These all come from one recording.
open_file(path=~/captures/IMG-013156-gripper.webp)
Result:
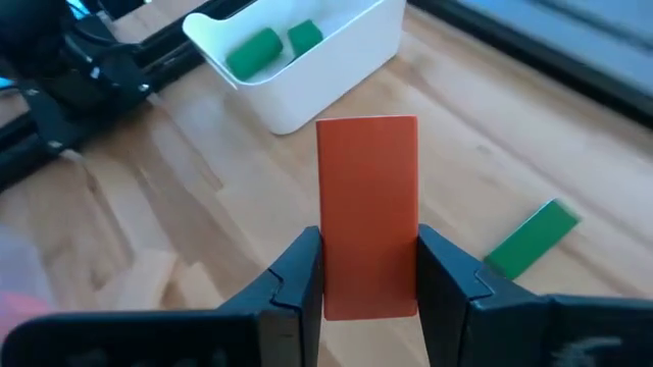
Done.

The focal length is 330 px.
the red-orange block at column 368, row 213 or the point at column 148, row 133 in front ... The red-orange block at column 368, row 213
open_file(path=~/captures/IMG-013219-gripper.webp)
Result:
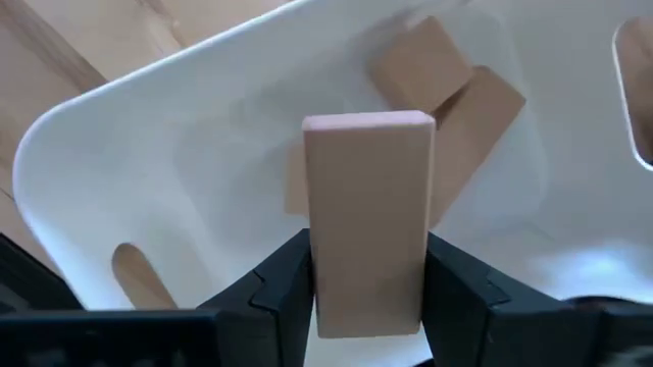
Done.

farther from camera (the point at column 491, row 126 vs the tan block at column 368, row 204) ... The point at column 491, row 126
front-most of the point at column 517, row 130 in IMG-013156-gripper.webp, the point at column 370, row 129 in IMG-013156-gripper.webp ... The point at column 370, row 129 in IMG-013156-gripper.webp
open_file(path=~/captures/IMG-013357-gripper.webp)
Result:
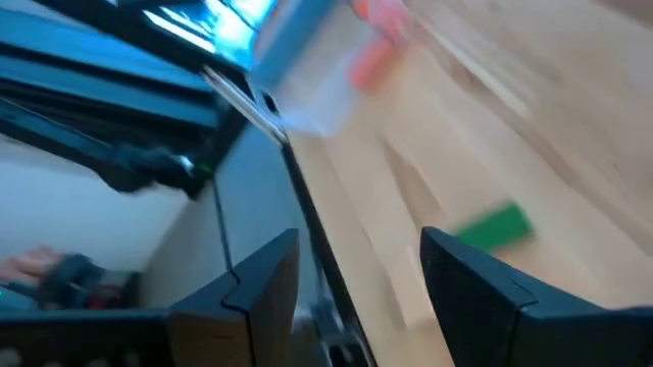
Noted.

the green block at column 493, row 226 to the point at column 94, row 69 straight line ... 327.2 cm
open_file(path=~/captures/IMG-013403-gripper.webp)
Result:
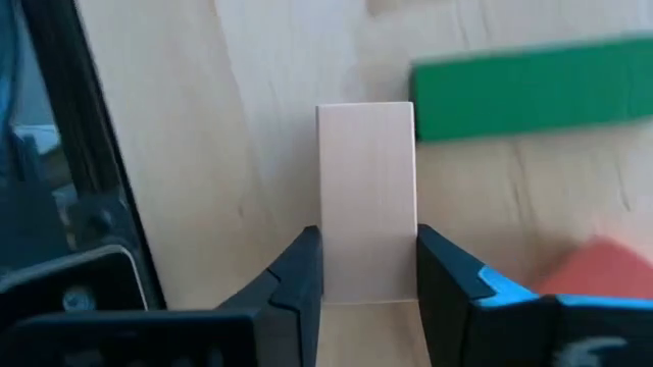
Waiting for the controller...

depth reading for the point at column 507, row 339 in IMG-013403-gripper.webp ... 5.3 cm
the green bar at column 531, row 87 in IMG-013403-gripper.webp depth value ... 9.5 cm
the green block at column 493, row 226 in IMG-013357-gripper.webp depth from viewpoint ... 24.6 cm
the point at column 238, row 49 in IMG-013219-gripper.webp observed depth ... 15.7 cm
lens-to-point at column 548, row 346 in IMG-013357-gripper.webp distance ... 5.2 cm
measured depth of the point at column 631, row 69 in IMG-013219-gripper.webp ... 17.8 cm
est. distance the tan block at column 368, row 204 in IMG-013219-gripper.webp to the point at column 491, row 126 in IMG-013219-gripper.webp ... 11.7 cm
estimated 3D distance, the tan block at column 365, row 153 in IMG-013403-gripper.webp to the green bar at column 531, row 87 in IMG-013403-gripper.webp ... 5.2 cm
